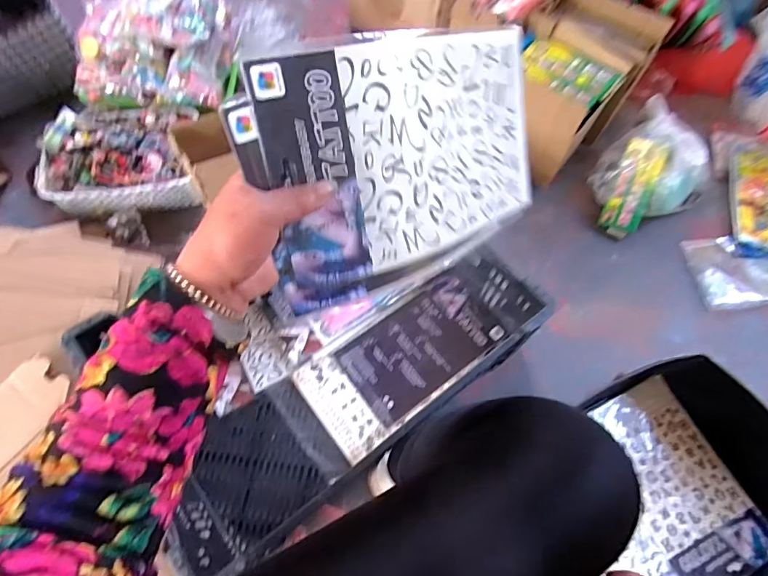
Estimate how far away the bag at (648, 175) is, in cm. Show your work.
Edge pixels: (693, 128), (598, 224)
Real size ≈ 27.5 cm
Size in pixels = sqrt((693 - 598)^2 + (224 - 128)^2) = 135 px
Focal length ≈ 450 px
Depth = focal length * real size / size in pixels = 450 * 27.5 / 135 = 91.7 cm
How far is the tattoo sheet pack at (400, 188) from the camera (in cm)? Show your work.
Edge pixels: (231, 147), (528, 149)
Real size ≈ 24.2 cm
Size in pixels = sqrt((528 - 231)^2 + (149 - 147)^2) = 297 px
Depth = focal length * real size / size in pixels = 450 * 24.2 / 297 = 36.7 cm
